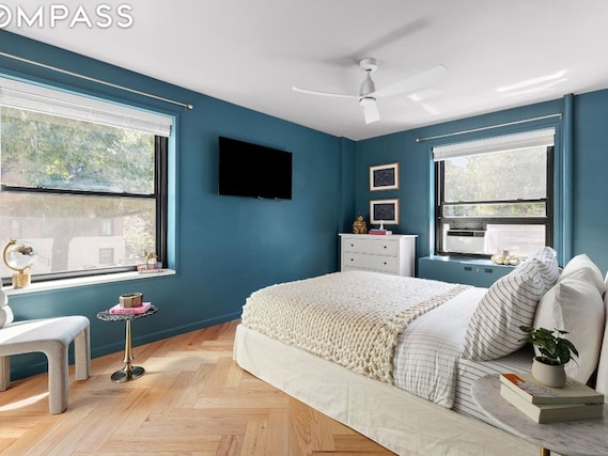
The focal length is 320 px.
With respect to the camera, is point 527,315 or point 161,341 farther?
point 161,341

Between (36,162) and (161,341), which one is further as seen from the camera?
(161,341)

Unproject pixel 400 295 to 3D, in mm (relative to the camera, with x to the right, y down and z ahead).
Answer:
(685, 479, 2283)

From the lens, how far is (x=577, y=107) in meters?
3.21

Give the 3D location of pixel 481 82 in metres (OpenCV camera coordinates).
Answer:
(1.64, -1.35, 2.98)

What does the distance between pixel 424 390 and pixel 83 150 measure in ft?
10.1

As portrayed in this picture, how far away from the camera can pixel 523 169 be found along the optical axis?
3715 mm

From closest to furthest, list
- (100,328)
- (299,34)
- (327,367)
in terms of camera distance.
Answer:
(327,367), (299,34), (100,328)

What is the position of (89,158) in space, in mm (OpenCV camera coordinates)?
(-1870, -605, 2743)

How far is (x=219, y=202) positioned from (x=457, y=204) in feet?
9.87

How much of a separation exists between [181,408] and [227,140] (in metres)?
2.55

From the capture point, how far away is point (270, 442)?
1657 mm

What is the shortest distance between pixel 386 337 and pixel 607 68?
3019 mm

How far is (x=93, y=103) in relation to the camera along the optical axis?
8.57 ft

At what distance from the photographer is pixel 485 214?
3963 mm

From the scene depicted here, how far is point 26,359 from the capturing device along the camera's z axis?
7.47 ft

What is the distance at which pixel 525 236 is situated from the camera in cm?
370

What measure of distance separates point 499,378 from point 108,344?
284 centimetres

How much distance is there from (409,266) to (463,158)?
1.54 meters

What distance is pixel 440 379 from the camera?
4.73 ft

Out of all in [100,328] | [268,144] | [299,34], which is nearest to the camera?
[299,34]

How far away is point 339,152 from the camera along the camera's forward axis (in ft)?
16.0
